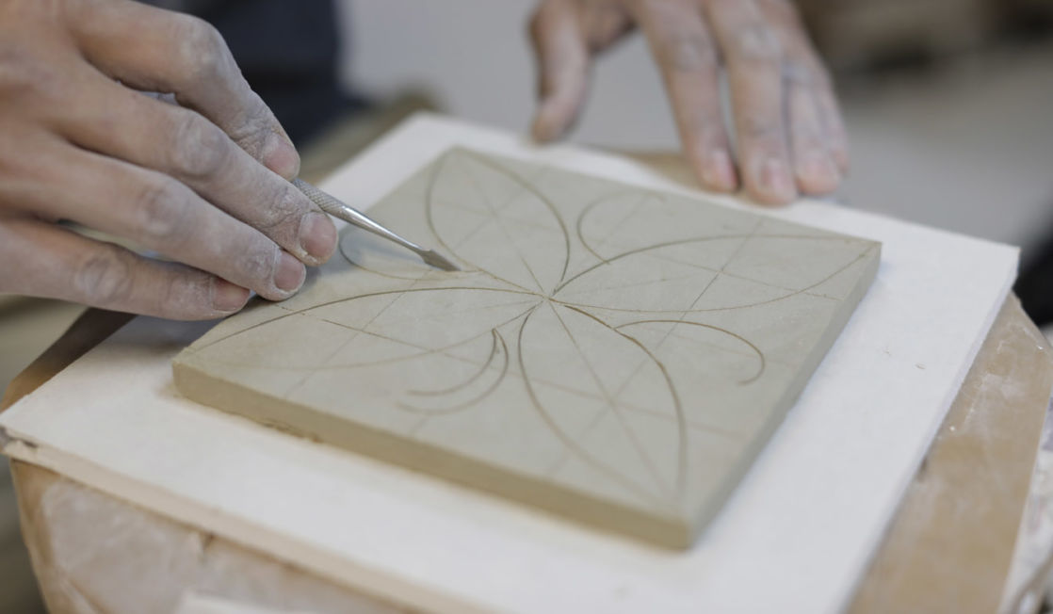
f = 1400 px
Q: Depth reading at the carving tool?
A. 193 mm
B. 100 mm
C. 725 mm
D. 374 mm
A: D
